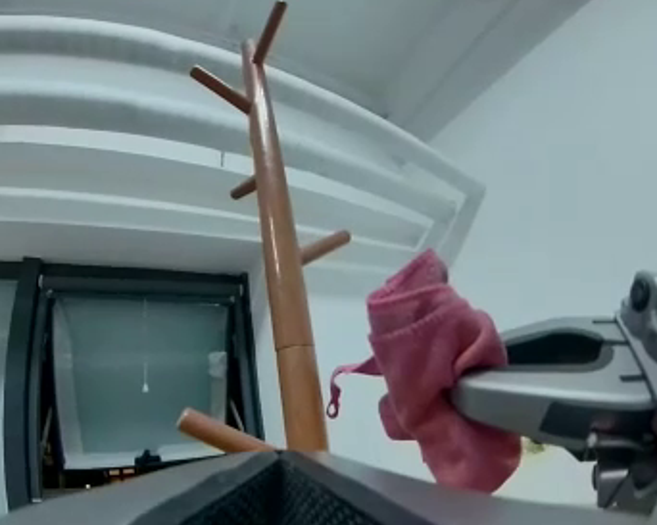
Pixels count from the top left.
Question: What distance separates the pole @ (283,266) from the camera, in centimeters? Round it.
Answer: 23 cm

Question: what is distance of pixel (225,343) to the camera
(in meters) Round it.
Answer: 1.21 m

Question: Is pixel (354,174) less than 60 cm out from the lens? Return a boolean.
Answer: false

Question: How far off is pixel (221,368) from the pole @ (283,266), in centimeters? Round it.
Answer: 114 cm

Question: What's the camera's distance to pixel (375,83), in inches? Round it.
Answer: 80 in

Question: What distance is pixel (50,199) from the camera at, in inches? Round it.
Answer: 27 in

